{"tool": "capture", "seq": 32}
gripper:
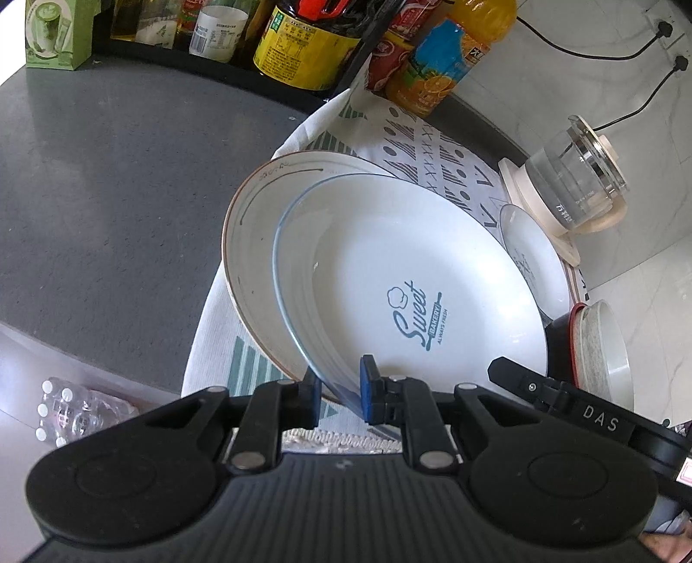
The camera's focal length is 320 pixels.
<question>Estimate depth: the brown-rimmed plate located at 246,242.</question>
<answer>7.5 inches.</answer>
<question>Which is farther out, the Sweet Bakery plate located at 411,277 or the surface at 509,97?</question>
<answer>The surface at 509,97.</answer>
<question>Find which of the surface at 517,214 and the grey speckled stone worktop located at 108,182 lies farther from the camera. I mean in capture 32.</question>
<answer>The surface at 517,214.</answer>
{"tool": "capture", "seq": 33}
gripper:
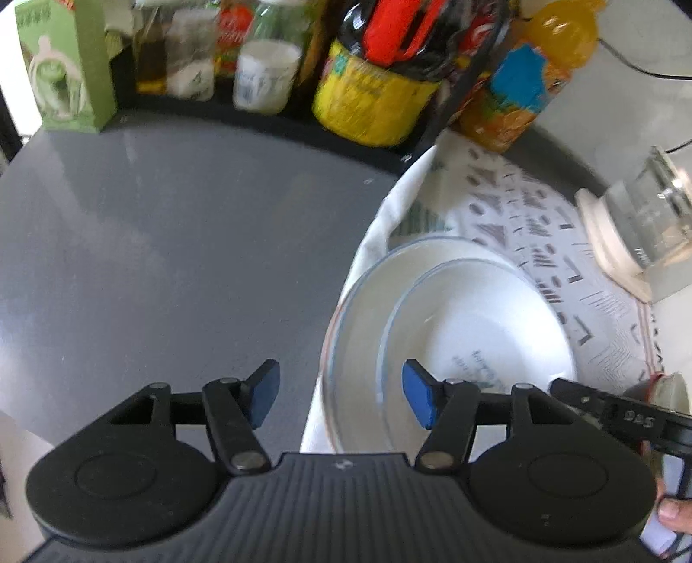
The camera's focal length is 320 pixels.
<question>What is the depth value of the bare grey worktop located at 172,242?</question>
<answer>8.3 inches.</answer>
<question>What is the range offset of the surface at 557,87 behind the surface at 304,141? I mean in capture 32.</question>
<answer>5.5 inches.</answer>
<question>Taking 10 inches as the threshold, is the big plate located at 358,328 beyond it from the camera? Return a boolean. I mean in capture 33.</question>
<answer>False</answer>
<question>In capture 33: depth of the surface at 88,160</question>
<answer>8.3 inches.</answer>
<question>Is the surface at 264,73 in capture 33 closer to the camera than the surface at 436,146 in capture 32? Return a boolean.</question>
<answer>True</answer>
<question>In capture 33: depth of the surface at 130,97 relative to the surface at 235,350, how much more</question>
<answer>1.4 inches.</answer>
